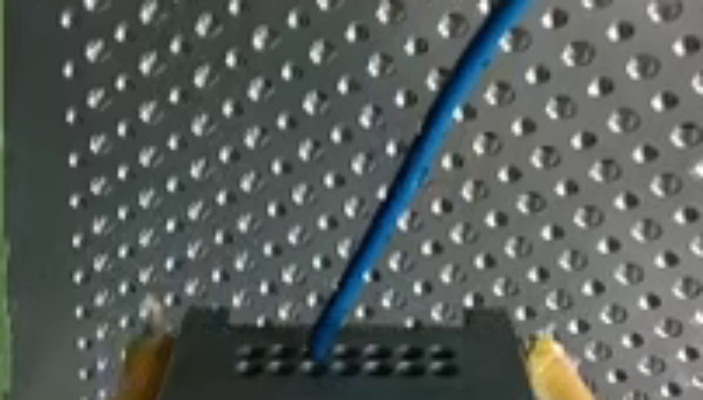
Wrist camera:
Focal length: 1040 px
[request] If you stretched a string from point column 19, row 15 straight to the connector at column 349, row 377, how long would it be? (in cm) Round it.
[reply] 29 cm
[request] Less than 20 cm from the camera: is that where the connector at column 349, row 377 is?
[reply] yes
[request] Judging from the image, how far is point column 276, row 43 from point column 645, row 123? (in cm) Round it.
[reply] 12 cm
